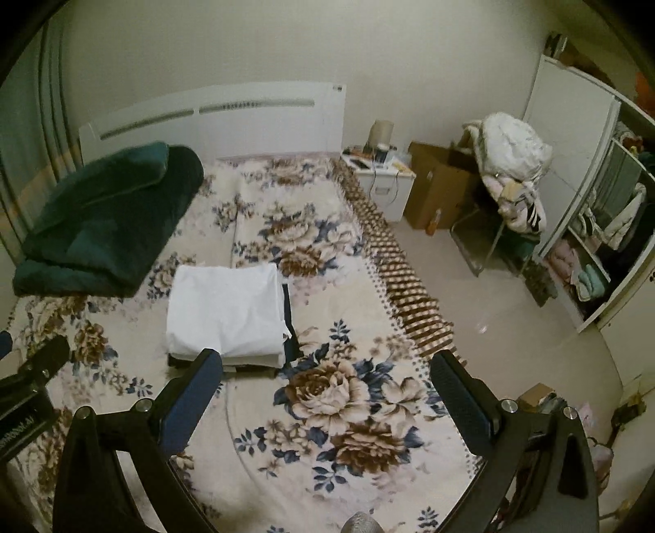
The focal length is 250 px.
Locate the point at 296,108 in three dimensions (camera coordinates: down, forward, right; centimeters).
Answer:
(-107.7, 132.9, -17.3)

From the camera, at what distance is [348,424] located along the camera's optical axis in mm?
511

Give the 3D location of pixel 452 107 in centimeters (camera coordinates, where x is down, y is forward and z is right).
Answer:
(-139.8, 151.9, 105.2)

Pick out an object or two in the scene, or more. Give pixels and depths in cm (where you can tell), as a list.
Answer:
- chair (492, 251)
- white wardrobe (573, 135)
- brown cardboard box (438, 189): 161.6 cm
- small white nightstand (385, 181): 153.0 cm

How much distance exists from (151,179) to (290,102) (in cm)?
100.5

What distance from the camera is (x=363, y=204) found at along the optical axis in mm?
1123

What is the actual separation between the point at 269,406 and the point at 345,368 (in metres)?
0.21

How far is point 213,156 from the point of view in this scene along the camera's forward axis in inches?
54.79

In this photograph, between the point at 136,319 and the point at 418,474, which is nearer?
the point at 418,474

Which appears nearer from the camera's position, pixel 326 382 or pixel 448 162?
pixel 326 382

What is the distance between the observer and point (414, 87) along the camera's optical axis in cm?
137.0

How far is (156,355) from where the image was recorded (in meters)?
0.54

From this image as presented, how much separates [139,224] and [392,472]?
1.04m

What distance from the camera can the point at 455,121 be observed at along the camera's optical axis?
162.6 centimetres

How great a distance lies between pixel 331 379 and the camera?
0.58 metres

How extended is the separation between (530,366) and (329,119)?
6.929 ft

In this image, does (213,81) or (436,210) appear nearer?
(213,81)

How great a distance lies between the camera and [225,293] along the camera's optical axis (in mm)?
520
